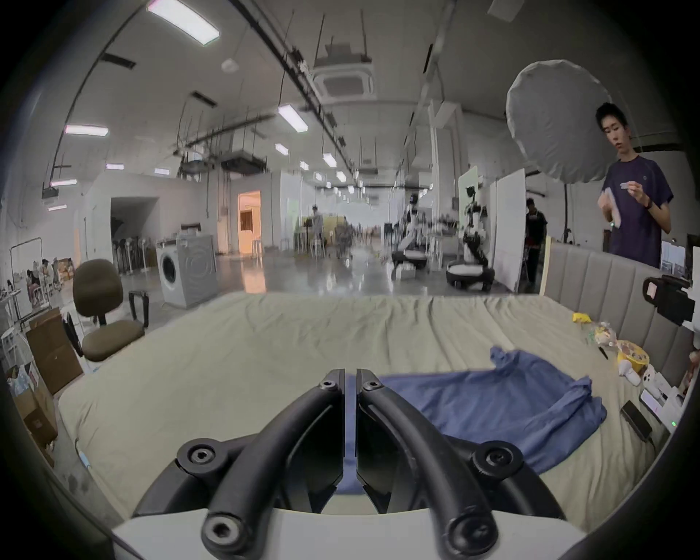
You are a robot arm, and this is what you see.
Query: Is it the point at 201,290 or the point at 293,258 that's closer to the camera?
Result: The point at 201,290.
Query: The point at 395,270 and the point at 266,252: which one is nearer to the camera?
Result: The point at 395,270.
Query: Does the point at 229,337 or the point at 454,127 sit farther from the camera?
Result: The point at 454,127.
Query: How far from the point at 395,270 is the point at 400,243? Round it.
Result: 63 centimeters.
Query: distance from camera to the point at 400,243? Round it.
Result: 413 centimeters.
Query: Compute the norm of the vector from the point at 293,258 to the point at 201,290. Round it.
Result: 358 centimeters.
